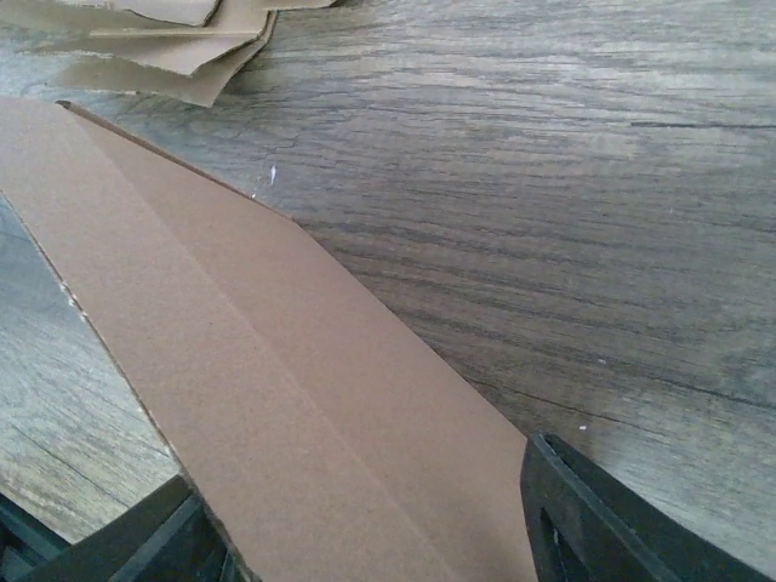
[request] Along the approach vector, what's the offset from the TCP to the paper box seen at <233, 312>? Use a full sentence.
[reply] The forward distance from the fingertips along the gripper's pointing direction to the paper box seen at <233, 312> is 21 millimeters.
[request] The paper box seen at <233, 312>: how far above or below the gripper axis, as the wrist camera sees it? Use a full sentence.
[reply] The vertical component of the paper box seen at <233, 312>'s offset from the gripper axis, in the wrist image, is 23 millimeters up.
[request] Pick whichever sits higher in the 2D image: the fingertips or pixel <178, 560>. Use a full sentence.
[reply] The fingertips are higher in the 2D image.
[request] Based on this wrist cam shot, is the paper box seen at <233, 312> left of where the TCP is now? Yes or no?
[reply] yes
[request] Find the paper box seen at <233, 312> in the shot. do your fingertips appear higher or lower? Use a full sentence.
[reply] The fingertips are lower in the shot.
